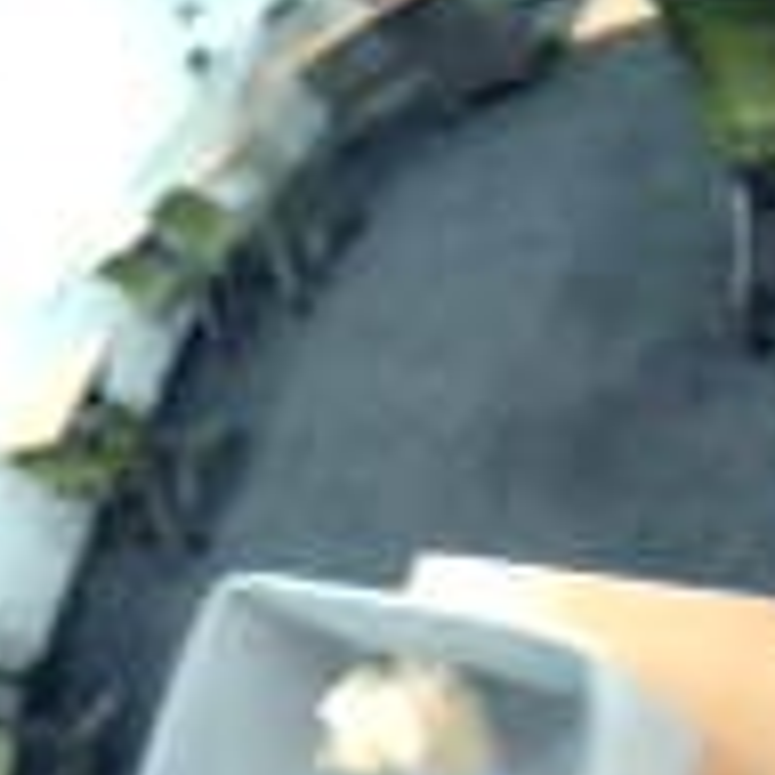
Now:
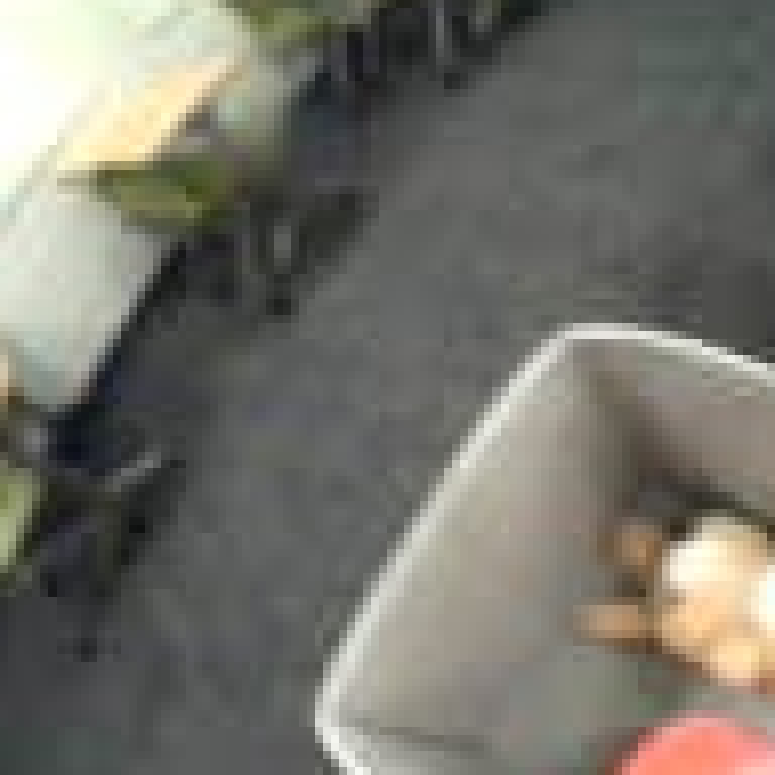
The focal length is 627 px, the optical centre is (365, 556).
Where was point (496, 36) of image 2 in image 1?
[330, 258]
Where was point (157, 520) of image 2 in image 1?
[124, 757]
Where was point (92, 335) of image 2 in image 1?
[41, 597]
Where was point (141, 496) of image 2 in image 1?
[106, 738]
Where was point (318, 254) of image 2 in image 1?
[221, 490]
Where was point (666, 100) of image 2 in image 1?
[471, 280]
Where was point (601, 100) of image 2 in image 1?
[421, 296]
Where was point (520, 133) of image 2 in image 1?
[362, 344]
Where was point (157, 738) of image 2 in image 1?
out of view
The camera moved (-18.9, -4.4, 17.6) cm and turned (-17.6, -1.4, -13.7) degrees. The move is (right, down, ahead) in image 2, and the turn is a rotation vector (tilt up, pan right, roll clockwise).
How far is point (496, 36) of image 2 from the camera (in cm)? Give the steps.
Match in image 1: (330, 258)
Lens distortion: too large to triangulate
Depth ≈ 198.4 cm
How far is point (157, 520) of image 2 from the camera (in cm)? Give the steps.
Match in image 1: (124, 757)
Lens distortion: too large to triangulate
Depth ≈ 213.7 cm
